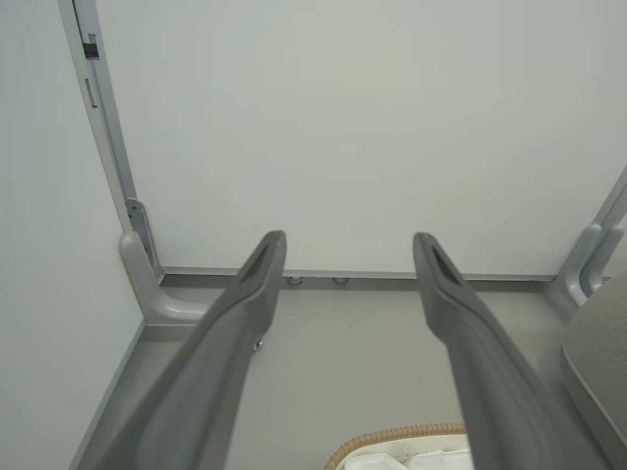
What depth does the camera see the spot at pixel x=164, y=185 at?
~22.9 inches
The spot at pixel x=66, y=277 and the spot at pixel x=222, y=112: which is further from the camera?
the spot at pixel x=222, y=112
How far back from the lens is the spot at pixel x=445, y=365?
~24.3 inches
What distance is there between the spot at pixel x=521, y=83 and the spot at pixel x=358, y=286?
~21.2 inches
